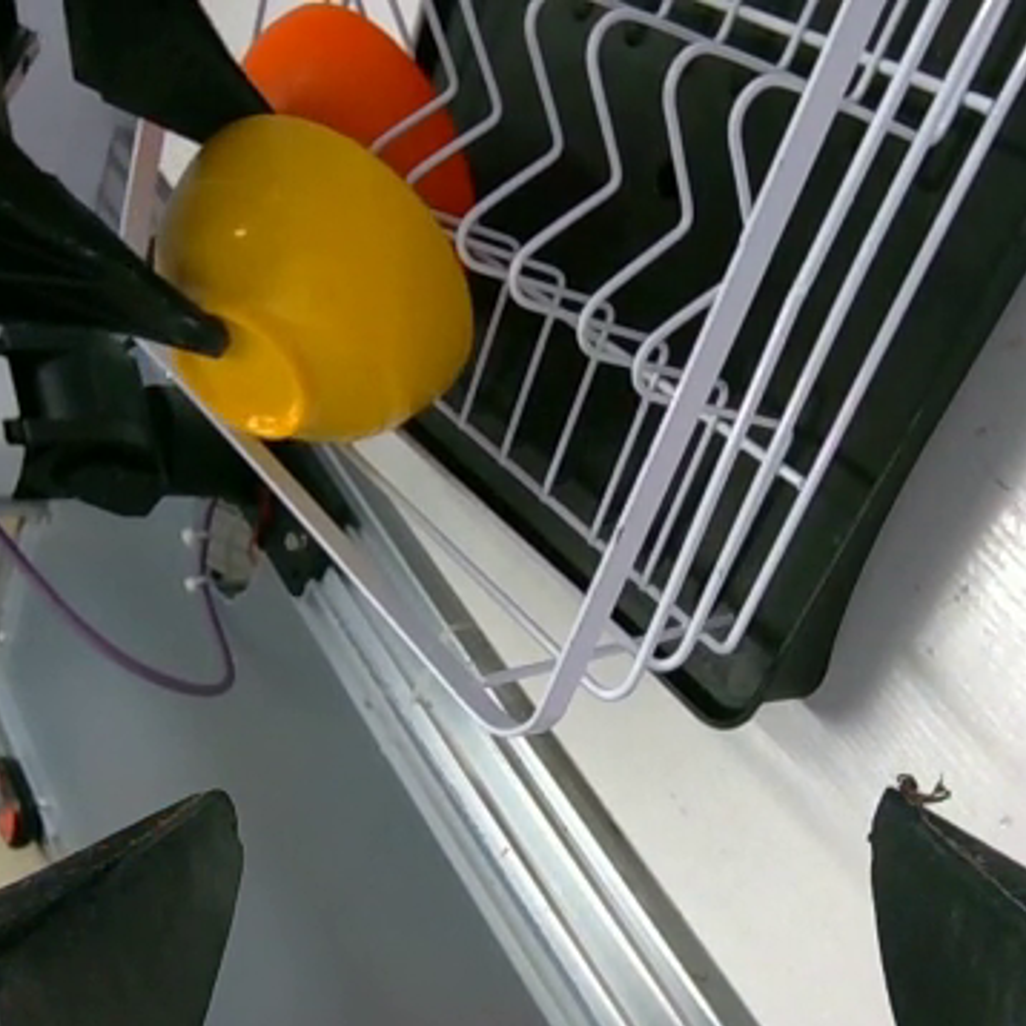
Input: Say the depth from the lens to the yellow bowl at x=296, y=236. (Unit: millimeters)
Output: 338
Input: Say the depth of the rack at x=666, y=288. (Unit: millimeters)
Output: 371
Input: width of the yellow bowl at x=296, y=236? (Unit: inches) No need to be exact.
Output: 3
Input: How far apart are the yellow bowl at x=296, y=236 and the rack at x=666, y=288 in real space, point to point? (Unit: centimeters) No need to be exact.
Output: 12
